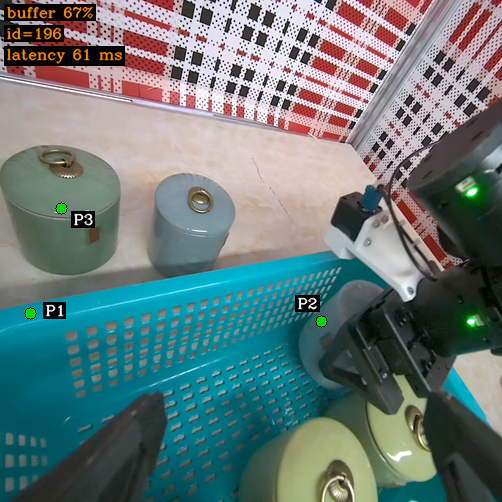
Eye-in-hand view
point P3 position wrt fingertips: left: 18 cm; up: 1 cm; forward: 15 cm
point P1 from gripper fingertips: 16 cm
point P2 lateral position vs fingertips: right: 3 cm
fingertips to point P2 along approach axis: 16 cm
